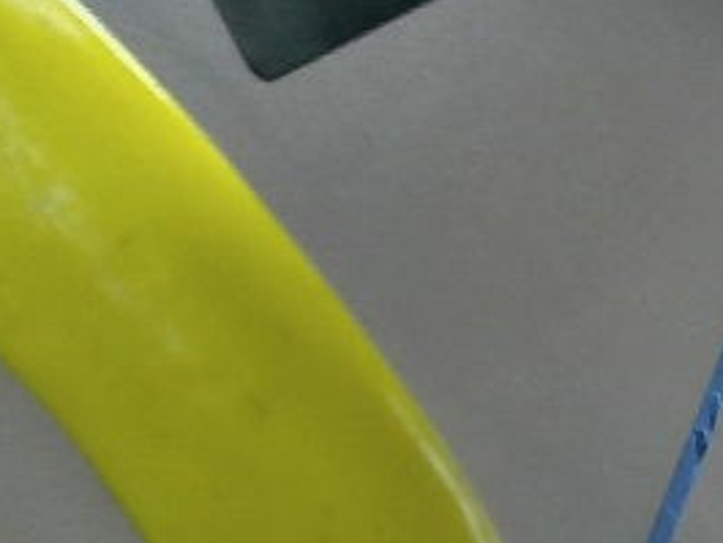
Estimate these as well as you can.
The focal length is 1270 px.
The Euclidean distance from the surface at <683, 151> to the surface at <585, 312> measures 11 centimetres.
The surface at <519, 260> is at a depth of 47 centimetres.
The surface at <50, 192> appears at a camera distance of 10 centimetres.
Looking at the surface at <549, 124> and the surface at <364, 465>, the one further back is the surface at <549, 124>.
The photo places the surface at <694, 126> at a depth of 57 centimetres.
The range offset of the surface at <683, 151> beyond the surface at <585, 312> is 7 centimetres.
